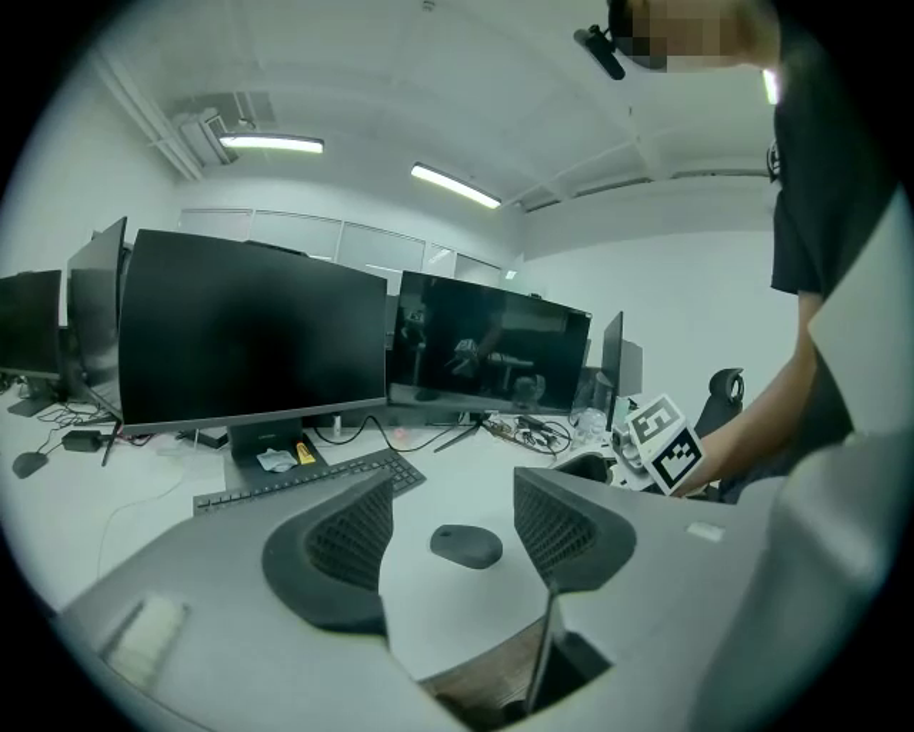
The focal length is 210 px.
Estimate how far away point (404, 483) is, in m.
0.395
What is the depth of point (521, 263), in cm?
356.9
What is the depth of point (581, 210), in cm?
261.6
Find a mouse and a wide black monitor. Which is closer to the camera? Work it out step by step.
Mouse: at (471, 548), depth ≈ 26.7 cm
Wide black monitor: at (471, 346), depth ≈ 59.3 cm
Compare the depths: 26.7 < 59.3
Closer to the camera: mouse
